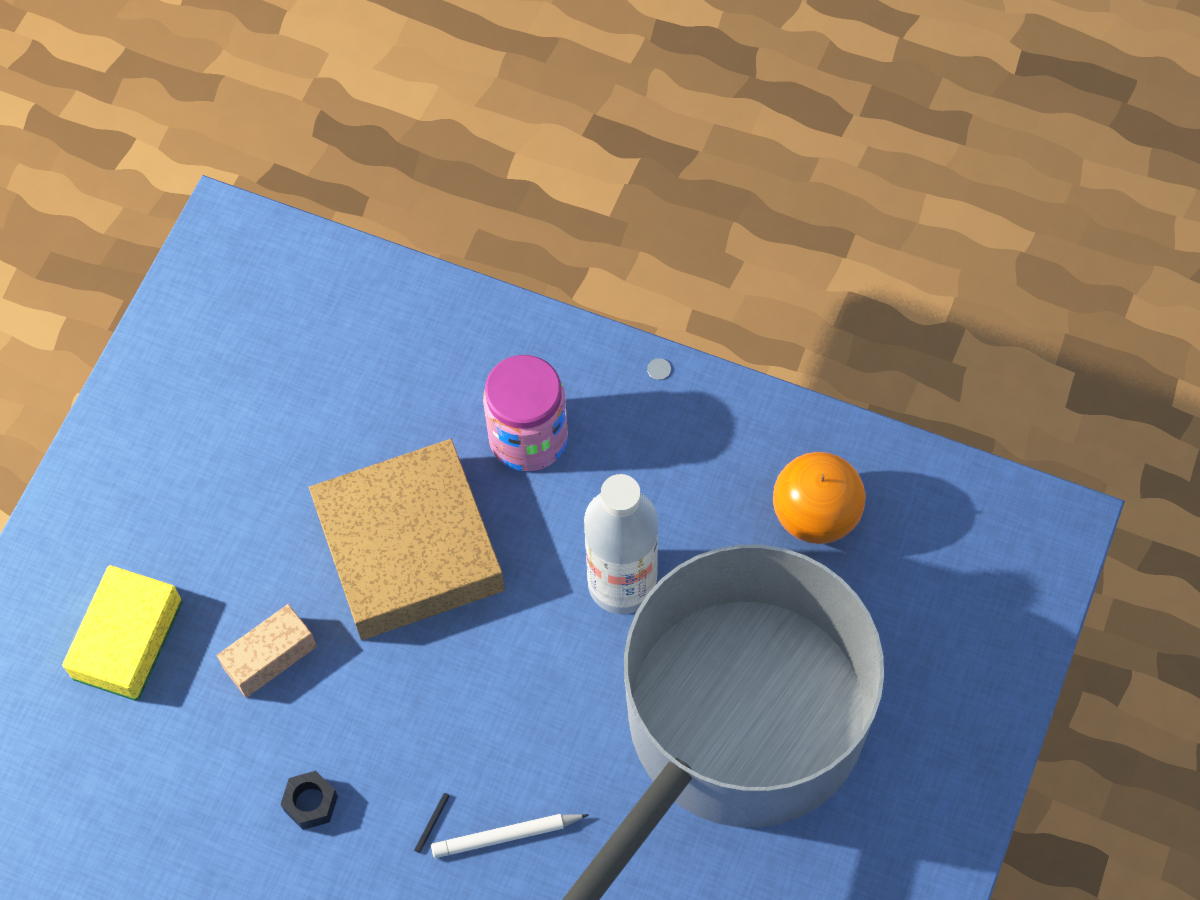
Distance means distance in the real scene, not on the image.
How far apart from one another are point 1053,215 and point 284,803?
1425mm

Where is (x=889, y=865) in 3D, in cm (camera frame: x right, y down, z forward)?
(22.9, 32.8, 175.2)

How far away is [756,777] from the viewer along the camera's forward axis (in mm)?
1780

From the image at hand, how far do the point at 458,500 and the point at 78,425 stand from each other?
0.351 metres

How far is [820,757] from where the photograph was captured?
1786 millimetres

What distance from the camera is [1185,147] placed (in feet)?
9.232

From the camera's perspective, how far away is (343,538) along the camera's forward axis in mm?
1832

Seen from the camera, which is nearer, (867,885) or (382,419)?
(867,885)

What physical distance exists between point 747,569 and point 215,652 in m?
0.446

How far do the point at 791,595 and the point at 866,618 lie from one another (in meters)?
0.104

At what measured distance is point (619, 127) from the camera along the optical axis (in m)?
2.841

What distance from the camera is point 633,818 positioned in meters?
1.645

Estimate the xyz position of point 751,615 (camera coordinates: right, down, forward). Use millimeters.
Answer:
(126, 137, 1838)

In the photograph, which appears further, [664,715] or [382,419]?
[382,419]

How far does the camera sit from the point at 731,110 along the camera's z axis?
2849mm

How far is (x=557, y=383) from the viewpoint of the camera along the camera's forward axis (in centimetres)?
182.6
